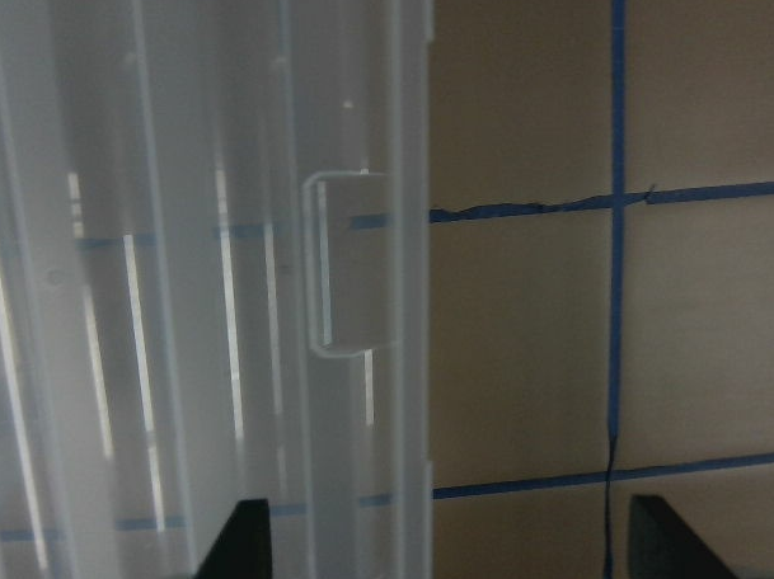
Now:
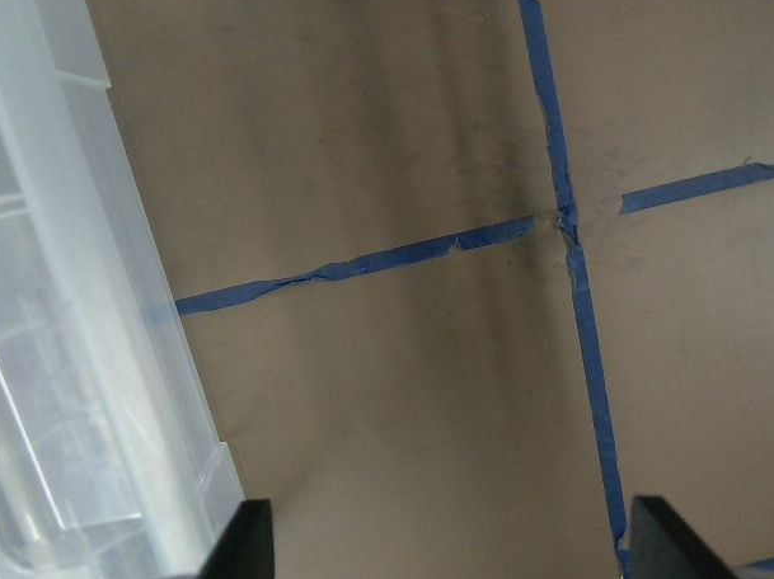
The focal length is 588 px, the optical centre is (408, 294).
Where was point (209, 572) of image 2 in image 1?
on the gripper
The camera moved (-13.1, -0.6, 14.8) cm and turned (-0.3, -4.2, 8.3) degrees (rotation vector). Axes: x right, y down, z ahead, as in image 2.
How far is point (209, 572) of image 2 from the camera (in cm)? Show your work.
Match in image 1: it moves with the camera, so can't triangulate
Depth by eye ≈ 11.2 cm
